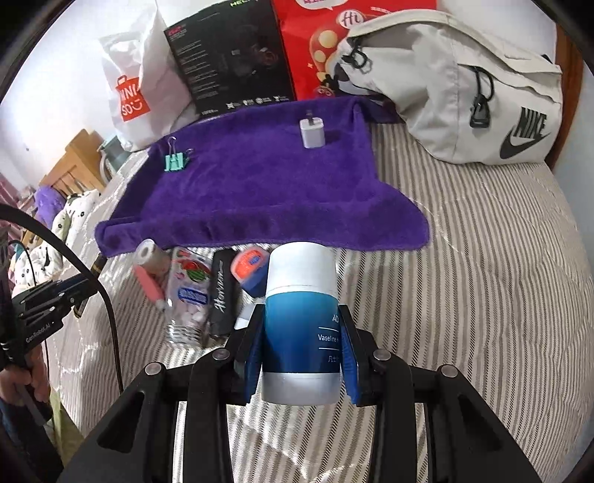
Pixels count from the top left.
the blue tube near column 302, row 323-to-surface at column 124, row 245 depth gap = 14.1 centimeters
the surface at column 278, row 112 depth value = 27.9 centimeters
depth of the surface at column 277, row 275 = 10.4 centimeters
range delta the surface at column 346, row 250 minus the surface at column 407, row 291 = 2.5 centimeters
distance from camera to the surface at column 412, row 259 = 16.8 centimeters
